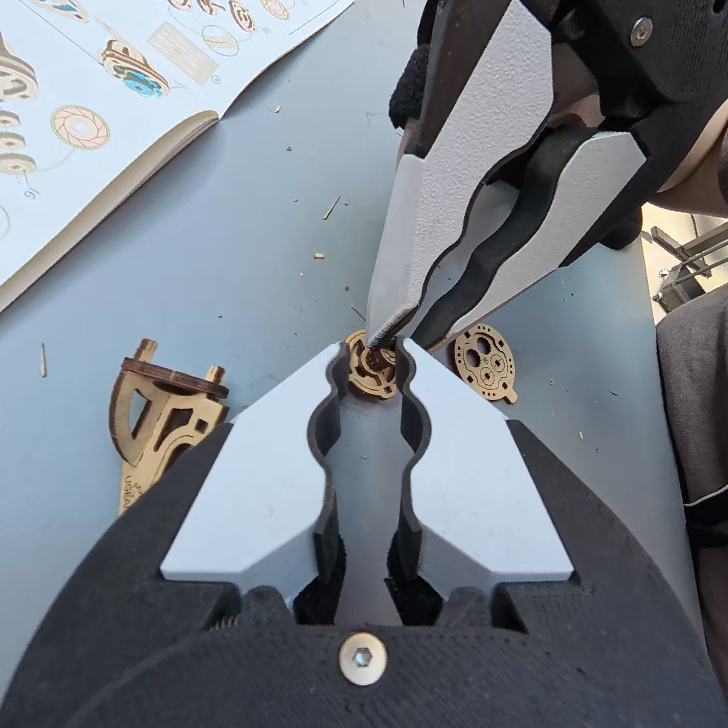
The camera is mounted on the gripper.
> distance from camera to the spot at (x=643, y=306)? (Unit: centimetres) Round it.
32 centimetres.
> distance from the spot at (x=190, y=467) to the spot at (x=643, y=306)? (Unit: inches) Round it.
14 inches.
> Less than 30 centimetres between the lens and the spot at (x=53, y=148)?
Yes.
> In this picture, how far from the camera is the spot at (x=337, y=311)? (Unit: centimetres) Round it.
17 centimetres.
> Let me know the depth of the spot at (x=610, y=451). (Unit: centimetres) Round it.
23 centimetres.
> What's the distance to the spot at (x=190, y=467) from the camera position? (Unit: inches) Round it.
3 inches.
